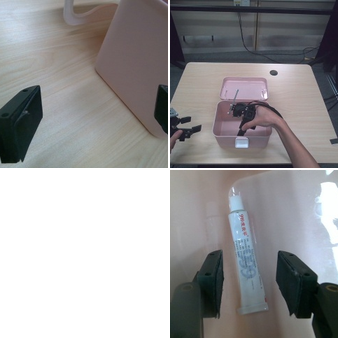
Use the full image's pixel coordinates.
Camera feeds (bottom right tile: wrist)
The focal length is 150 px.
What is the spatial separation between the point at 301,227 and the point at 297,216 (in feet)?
0.042

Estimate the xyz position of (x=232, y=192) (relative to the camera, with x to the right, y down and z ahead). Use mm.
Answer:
(-25, -72, 177)

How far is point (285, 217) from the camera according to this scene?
0.172 m

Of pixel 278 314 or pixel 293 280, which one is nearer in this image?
pixel 293 280

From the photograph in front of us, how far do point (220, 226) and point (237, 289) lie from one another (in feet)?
0.245

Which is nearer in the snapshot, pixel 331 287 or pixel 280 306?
pixel 331 287

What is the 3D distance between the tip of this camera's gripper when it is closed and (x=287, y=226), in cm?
8.0

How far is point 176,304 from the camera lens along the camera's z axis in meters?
0.057

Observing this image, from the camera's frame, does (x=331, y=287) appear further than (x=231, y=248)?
No

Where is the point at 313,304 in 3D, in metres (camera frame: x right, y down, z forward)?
(0.025, 0.021, 0.068)

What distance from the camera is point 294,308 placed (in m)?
0.075

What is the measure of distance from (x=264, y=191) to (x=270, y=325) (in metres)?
0.154

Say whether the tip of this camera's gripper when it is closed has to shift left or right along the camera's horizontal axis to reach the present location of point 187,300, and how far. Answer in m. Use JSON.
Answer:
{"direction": "left", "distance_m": 0.024}

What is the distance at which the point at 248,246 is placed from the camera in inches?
6.37

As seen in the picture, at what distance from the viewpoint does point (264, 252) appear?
0.176 m

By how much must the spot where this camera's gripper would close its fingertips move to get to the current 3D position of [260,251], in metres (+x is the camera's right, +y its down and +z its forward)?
(0.011, -0.009, 0.063)

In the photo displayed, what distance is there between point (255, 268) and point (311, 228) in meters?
0.072

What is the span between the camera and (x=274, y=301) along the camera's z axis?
0.178 m

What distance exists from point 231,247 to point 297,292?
0.373ft

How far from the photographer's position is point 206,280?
0.072 metres

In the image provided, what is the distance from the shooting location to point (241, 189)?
0.176m

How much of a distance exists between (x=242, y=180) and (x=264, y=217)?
5.1cm

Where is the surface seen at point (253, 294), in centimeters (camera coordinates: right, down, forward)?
(-0.1, 4.4, 16.9)

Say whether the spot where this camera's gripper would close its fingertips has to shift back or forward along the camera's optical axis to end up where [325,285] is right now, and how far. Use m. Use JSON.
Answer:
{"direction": "back", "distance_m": 0.040}

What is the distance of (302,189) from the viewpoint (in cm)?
16.6
